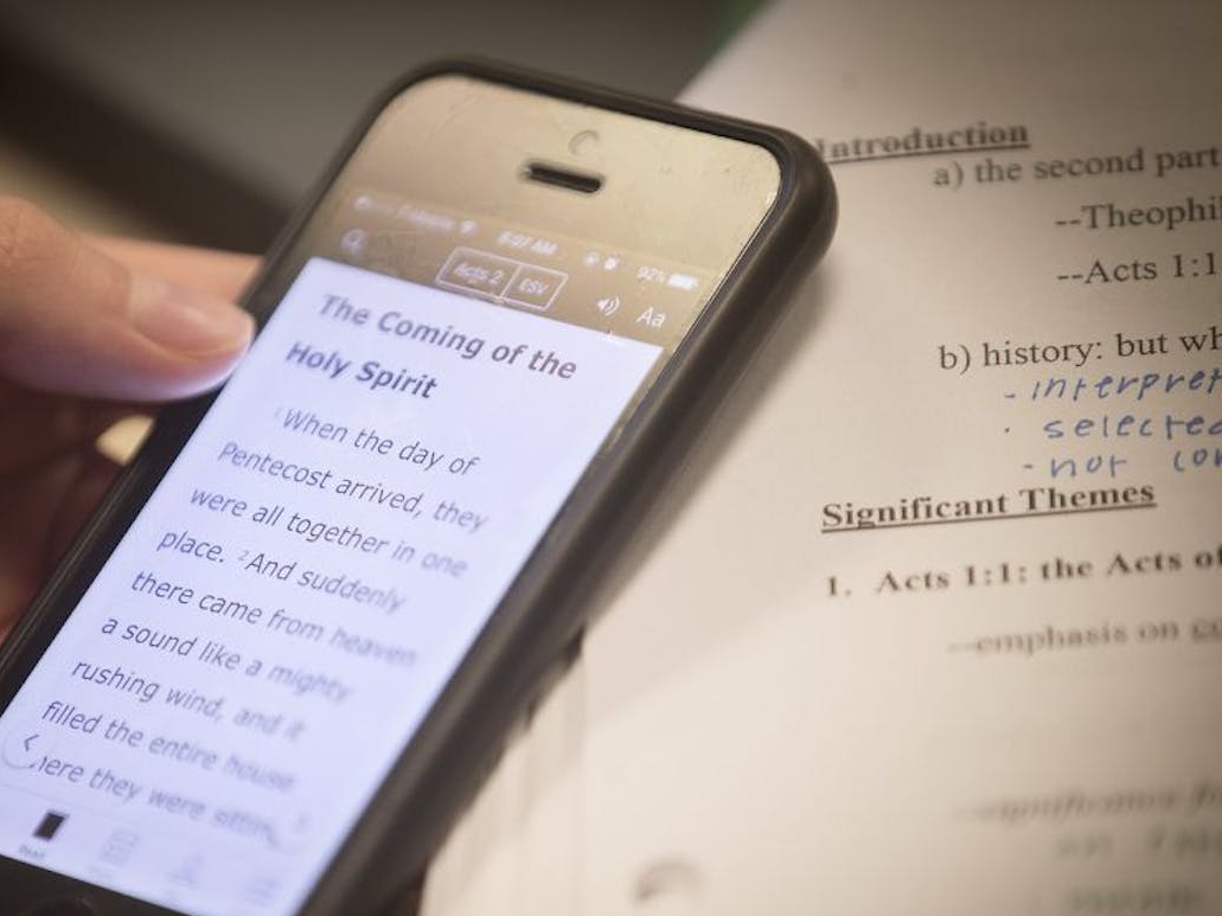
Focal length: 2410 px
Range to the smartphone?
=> 246 mm from the camera.
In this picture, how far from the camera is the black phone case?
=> Roughly 232 mm from the viewpoint.
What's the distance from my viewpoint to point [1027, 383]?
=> Point [1027, 383] sits about 244 mm away.
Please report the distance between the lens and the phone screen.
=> I'd estimate 247 mm.
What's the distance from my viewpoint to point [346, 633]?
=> Approximately 241 mm.
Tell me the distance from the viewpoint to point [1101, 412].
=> Estimated at 241 mm.
